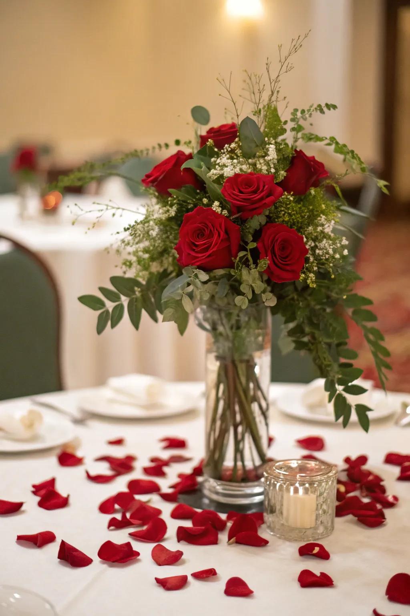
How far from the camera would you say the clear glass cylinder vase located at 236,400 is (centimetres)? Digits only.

150.5

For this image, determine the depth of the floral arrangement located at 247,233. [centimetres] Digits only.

140.8

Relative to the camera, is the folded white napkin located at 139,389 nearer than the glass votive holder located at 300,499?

No

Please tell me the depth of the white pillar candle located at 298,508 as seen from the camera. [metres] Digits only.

1.399

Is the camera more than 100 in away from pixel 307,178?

No

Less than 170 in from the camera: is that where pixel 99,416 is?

Yes

